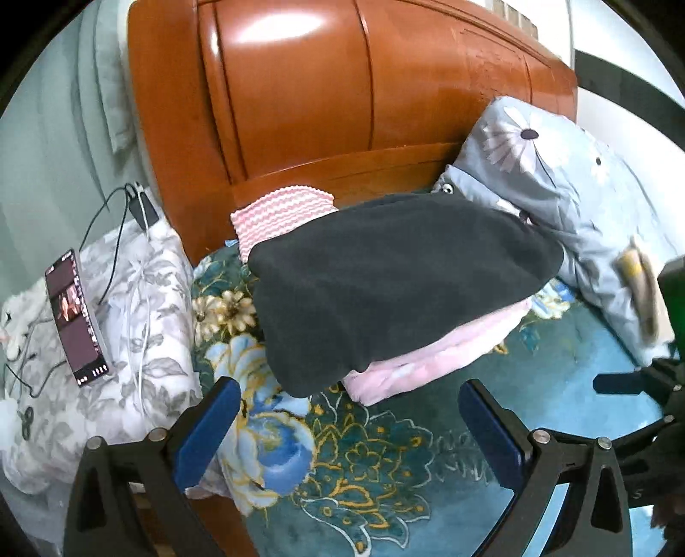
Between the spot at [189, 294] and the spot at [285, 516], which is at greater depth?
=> The spot at [189, 294]
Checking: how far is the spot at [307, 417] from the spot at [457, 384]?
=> About 18.0 cm
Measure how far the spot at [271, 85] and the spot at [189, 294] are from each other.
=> About 37.9 cm
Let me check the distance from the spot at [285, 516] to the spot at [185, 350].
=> About 20.6 cm
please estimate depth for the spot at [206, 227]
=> About 45.3 cm
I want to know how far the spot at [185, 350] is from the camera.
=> About 25.2 cm
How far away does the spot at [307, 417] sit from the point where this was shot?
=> About 26.3 cm
